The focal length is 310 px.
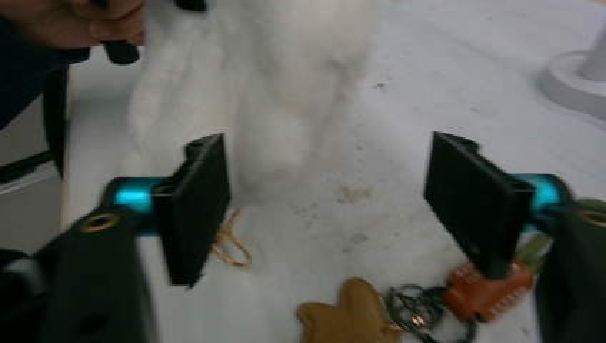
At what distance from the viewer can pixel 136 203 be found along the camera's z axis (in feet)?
0.26

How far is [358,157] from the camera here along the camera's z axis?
21.3 centimetres

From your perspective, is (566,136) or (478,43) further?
(478,43)

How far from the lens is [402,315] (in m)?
0.14

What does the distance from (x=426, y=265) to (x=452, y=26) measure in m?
0.26

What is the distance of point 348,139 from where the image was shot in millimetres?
226

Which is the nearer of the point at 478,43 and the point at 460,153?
the point at 460,153

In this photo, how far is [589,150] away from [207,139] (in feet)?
0.74

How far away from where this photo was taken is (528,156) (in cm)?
19.4

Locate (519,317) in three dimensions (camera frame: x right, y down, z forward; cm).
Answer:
(9.7, 6.6, 13.8)

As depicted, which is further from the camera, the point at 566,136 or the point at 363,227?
the point at 566,136

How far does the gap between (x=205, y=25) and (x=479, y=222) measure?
14.3 cm

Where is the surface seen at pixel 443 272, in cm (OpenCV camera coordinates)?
(7.1, 5.1, 15.5)

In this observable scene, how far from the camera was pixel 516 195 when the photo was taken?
73mm

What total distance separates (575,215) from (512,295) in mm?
86

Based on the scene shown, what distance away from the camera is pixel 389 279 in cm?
15.7

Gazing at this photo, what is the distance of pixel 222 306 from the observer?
15.9cm
